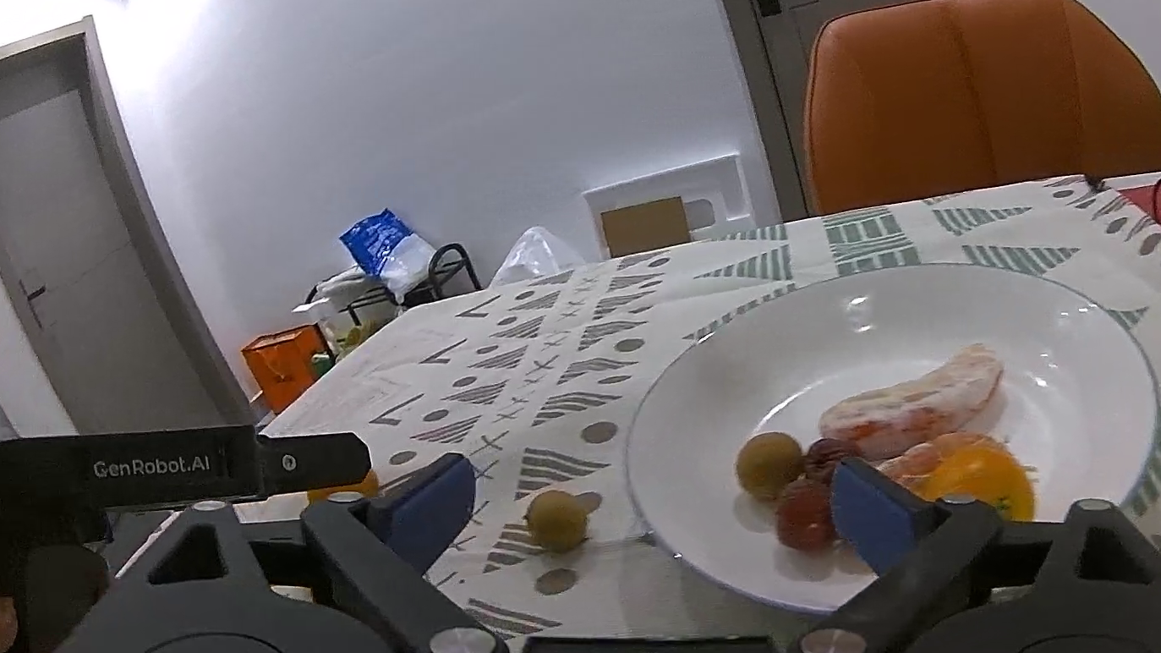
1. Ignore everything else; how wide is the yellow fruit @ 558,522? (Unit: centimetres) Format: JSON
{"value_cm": 2.8}
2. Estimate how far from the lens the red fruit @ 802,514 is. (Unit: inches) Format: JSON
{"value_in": 8.1}
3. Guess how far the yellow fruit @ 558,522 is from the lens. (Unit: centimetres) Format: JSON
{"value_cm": 25.2}
